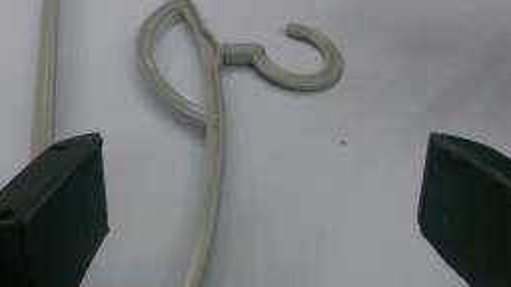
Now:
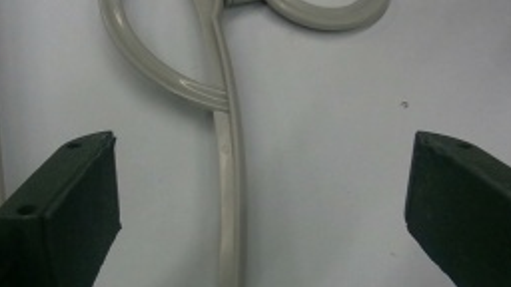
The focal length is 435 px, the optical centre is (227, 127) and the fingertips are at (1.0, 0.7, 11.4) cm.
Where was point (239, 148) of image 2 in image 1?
[222, 150]
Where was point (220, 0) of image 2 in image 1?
[221, 58]
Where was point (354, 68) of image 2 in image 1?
[311, 115]
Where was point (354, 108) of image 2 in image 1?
[308, 140]
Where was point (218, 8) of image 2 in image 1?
[218, 63]
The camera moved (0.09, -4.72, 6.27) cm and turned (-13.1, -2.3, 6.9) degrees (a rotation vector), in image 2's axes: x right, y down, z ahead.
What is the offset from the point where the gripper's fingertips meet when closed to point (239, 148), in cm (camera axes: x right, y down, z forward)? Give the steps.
Match in image 1: (222, 150)
Lens distortion: small
Without the rotation = (222, 150) rotated by (13.1, 2.3, -6.9) degrees = (236, 49)
Shift in y = 49 - 148 = -99 px
Pixels from centre = 49 - 127 = -78 px
Depth = (focal length * move down - pixels from centre * move ahead) / shift = (435 * (-4.72) - (-78) * 6.27) / (-99) = (-2053.2 - (-489.06)) / (-99) = -1564.14 / (-99) = 15.8 cm
Right of the camera = (x - centre x) * depth / focal length = (239 - 227) * 15.8 / 435 = 0.4 cm
Down from the camera = (y - centre y) * depth / focal length = (148 - 127) * 15.8 / 435 = 0.8 cm
From the fingertips = (right, down, depth) - fingertips = (0.4, 0.8, 15.8) - (1.0, 0.7, 11.4) = (-0.6, 0.1, 4.4) cm
Would closing now pinch that exact spot? no
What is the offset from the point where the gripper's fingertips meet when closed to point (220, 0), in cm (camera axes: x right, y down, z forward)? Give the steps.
Match in image 1: (221, 58)
Lens distortion: small
Without the rotation = (221, 58) rotated by (13.1, 2.3, -6.9) degrees = (224, -49)
Shift in y = -49 - 0 = -49 px
Pixels from centre = -49 - 127 = -176 px
Depth = (focal length * move down - pixels from centre * move ahead) / shift = (435 * (-4.72) - (-176) * 6.27) / (-49) = (-2053.2 - (-1103.52)) / (-49) = -949.68 / (-49) = 19.4 cm
Right of the camera = (x - centre x) * depth / focal length = (220 - 227) * 19.4 / 435 = -0.3 cm
Down from the camera = (y - centre y) * depth / focal length = (0 - 127) * 19.4 / 435 = -5.7 cm
From the fingertips = (right, down, depth) - fingertips = (-0.3, -5.7, 19.4) - (1.0, 0.7, 11.4) = (-1.3, -6.4, 8.0) cm
Would closing now pinch that exact spot? no
